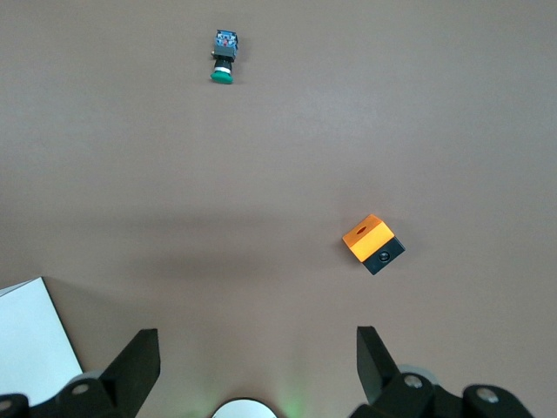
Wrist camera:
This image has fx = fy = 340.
the orange-and-black block est. width:
7.2 cm
